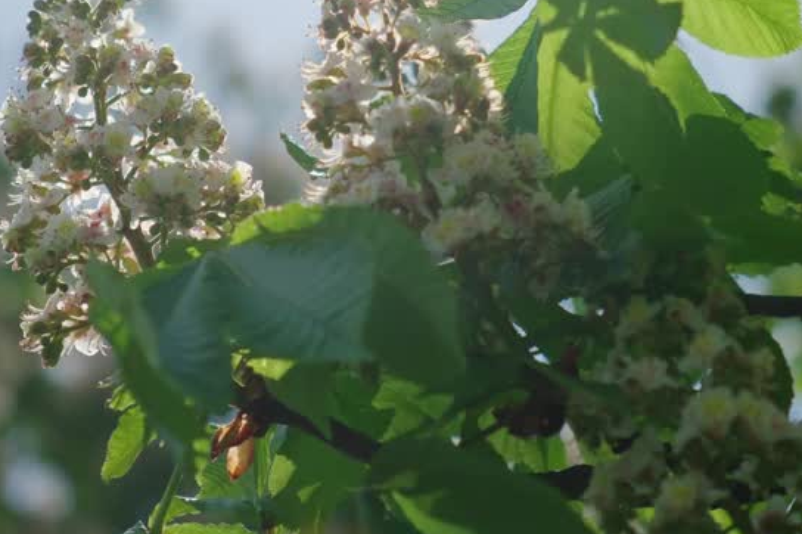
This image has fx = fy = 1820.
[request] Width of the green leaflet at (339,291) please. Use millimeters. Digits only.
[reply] 58
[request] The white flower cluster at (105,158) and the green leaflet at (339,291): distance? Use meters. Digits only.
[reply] 0.261
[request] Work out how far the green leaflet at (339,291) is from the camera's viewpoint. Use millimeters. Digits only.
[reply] 671
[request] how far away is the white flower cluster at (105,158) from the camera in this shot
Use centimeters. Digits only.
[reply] 89.8
